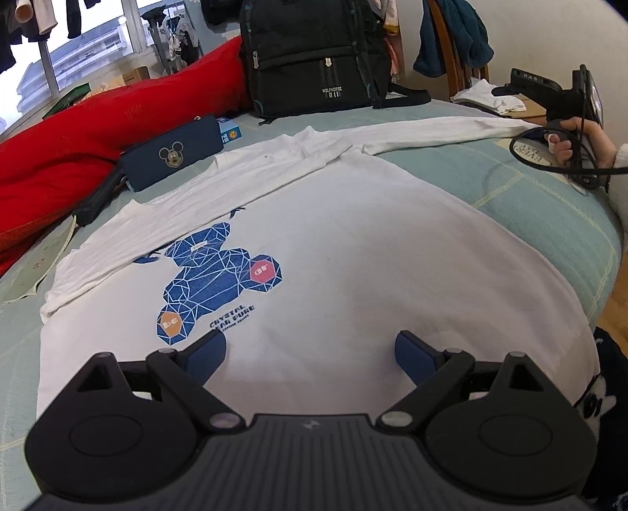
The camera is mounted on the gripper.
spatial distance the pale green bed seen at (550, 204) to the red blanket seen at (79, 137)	84 cm
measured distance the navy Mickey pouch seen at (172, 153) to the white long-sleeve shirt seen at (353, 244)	43 cm
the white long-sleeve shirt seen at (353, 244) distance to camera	22 cm
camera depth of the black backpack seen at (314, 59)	53 cm
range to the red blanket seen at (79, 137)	46 cm
